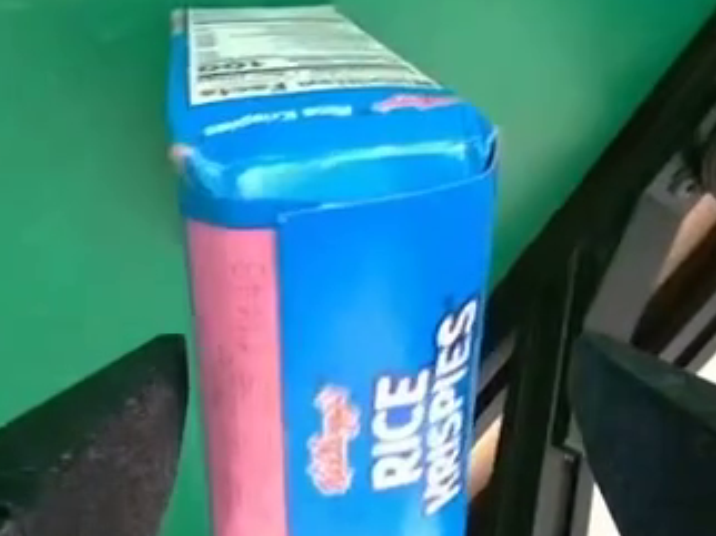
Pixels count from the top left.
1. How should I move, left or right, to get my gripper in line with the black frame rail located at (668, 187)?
right
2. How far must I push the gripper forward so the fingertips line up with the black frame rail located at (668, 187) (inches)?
4.5 in
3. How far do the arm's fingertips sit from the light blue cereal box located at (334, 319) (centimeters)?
1.7 cm
